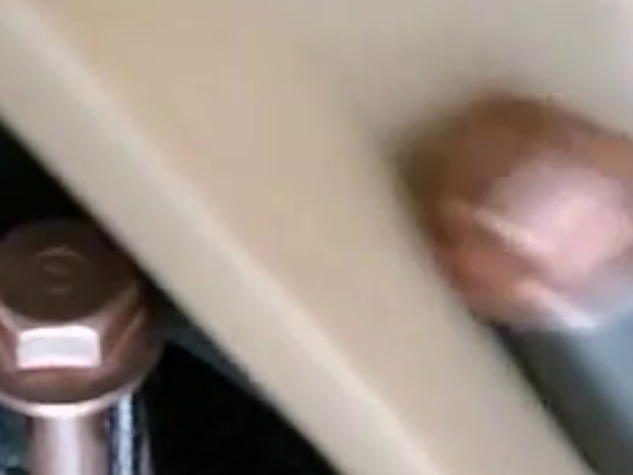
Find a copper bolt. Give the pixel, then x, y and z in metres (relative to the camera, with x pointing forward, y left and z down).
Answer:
(52,334), at (0.102, 0.026, 0.010)

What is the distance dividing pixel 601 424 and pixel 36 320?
6.2cm

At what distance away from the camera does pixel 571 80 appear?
0.373 feet

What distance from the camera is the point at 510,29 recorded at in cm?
11.0

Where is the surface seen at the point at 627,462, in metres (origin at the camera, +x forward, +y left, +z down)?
(0.123, -0.034, 0.025)

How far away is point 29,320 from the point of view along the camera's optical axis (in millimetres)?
102

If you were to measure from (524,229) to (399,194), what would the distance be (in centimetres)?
1.4

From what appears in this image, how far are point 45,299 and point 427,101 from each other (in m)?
0.045

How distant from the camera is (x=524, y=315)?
110 mm

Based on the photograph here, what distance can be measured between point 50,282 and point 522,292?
4.8cm

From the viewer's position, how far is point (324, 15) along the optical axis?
0.108m

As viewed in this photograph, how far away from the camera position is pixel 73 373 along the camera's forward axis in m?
0.104

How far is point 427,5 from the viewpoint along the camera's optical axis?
0.355 feet

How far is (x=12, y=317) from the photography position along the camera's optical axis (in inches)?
4.04

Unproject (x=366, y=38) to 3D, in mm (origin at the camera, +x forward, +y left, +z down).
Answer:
(110, -5, -21)
